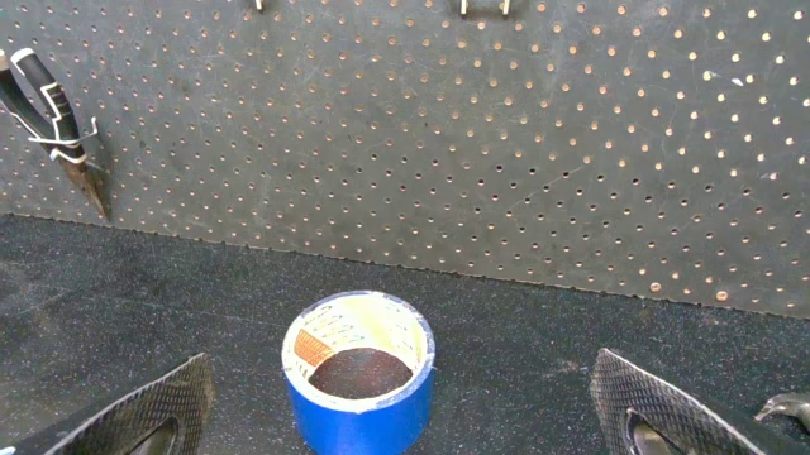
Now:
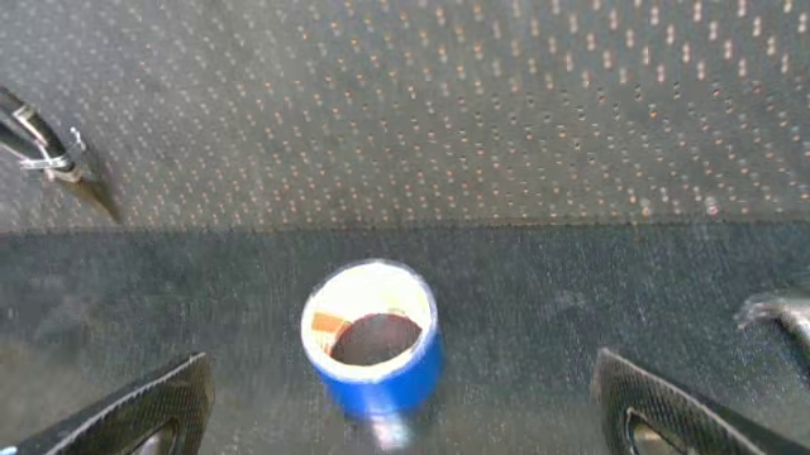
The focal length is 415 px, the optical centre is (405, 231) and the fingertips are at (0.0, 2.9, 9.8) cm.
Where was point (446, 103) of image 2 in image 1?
[469, 149]
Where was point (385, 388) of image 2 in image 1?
[366, 425]
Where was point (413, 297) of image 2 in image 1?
[408, 333]
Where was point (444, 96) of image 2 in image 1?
[469, 143]
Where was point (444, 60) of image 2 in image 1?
[476, 107]
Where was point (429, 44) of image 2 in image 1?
[463, 91]
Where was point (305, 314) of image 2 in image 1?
[289, 335]
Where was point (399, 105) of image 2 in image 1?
[423, 145]
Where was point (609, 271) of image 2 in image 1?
[614, 340]
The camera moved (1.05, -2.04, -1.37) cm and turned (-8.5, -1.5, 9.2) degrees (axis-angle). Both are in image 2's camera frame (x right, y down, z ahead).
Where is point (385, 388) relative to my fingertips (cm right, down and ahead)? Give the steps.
In image 1: (366, 425)
Lens distortion: small
With the camera's turn undone = (366, 425) rotated by (8.5, 1.5, -9.2) degrees = (404, 357)
Disparity in y = 357 - 388 = -31 px
Pixels from centre = 357 - 231 = 126 px
Depth = (focal length * move down - pixels from centre * move ahead) / disparity = (415 * (-2.04) - 126 * (-1.37)) / (-31) = (-846.6 - (-172.62)) / (-31) = -673.98 / (-31) = 21.7 cm
Right of the camera = (x - centre x) * depth / focal length = (385 - 405) * 21.7 / 415 = -1.0 cm
Down from the camera = (y - centre y) * depth / focal length = (388 - 231) * 21.7 / 415 = 8.2 cm
From the fingertips = (right, down, depth) - fingertips = (-1.0, 8.2, 21.7) - (0.0, 2.9, 9.8) = (-1.0, 5.3, 11.9) cm
Would closing now pinch that exact spot? no
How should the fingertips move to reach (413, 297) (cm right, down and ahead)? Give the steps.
In image 1: (408, 333)
Lens distortion: small
With the camera's turn undone = (408, 333) rotated by (8.5, 1.5, -9.2) degrees = (430, 267)
Disparity in y = 267 - 297 = -30 px
Pixels from centre = 267 - 231 = 36 px
Depth = (focal length * move down - pixels from centre * move ahead) / disparity = (415 * (-2.04) - 36 * (-1.37)) / (-30) = (-846.6 - (-49.32)) / (-30) = -797.28 / (-30) = 26.6 cm
Right of the camera = (x - centre x) * depth / focal length = (413 - 405) * 26.6 / 415 = 0.5 cm
Down from the camera = (y - centre y) * depth / focal length = (297 - 231) * 26.6 / 415 = 4.2 cm
From the fingertips = (right, down, depth) - fingertips = (0.5, 4.2, 26.6) - (0.0, 2.9, 9.8) = (0.5, 1.3, 16.8) cm
Would closing now pinch that exact spot? no
